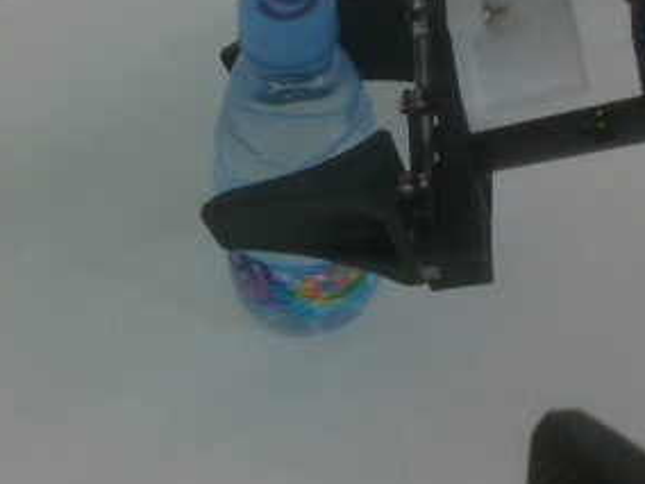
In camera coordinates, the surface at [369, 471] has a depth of 40.4 cm.
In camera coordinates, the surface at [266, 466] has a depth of 40.7 cm.
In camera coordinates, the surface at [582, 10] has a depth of 29.8 cm.
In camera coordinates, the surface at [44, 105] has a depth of 54.2 cm.
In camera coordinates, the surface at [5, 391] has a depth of 43.6 cm.
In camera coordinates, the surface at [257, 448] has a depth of 41.2 cm.
